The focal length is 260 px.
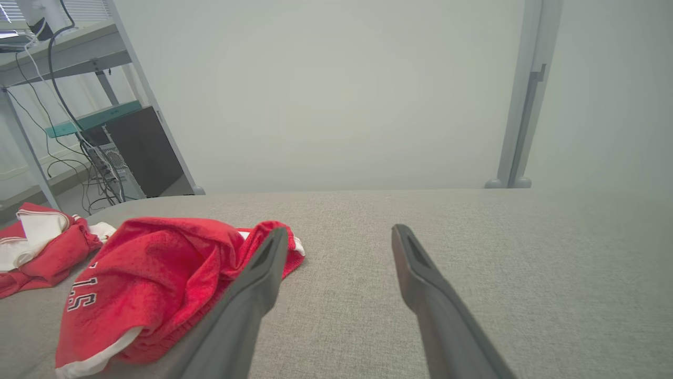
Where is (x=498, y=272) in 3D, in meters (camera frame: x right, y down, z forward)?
(0.161, 0.084, 0.254)

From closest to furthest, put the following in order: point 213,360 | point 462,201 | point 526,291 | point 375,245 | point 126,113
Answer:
point 213,360 < point 526,291 < point 375,245 < point 462,201 < point 126,113

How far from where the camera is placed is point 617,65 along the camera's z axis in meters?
0.48

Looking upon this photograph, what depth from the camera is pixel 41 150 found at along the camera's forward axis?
3.578 feet

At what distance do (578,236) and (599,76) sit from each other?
435 mm

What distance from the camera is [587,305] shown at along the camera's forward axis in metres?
0.21

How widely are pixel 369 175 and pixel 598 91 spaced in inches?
20.35

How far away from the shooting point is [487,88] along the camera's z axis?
21.80 inches

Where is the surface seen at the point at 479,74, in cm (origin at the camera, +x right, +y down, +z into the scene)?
(30.6, -24.2, 54.4)

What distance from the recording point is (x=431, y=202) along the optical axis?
386mm

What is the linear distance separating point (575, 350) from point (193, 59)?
2.718ft

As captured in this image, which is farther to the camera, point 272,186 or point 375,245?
point 272,186

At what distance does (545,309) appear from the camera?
21.5 centimetres

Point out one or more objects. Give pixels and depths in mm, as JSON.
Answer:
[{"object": "dark box", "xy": [142, 150], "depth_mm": 1121}, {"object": "garment", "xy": [153, 274], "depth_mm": 198}]

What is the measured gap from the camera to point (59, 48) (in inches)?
27.45

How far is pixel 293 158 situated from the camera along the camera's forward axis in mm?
739

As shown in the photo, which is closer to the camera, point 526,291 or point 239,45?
point 526,291
